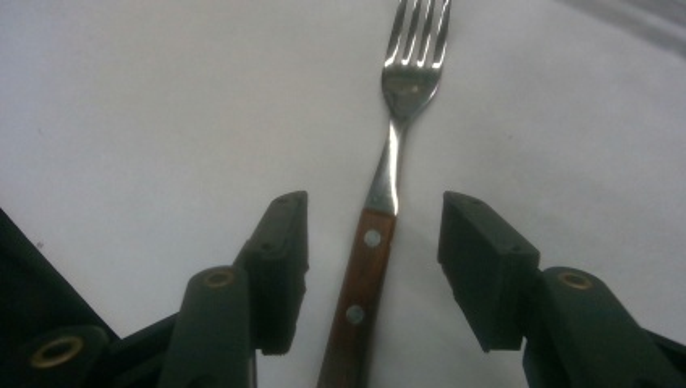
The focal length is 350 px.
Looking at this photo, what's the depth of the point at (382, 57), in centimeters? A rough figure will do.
15 centimeters
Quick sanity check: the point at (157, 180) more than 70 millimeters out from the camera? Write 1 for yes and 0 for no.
1
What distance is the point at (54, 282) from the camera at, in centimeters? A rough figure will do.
15 centimeters
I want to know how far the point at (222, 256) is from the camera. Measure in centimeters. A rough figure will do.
14 centimeters
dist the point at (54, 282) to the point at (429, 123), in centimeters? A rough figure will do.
17 centimeters
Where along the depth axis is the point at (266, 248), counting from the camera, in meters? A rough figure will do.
0.07 meters
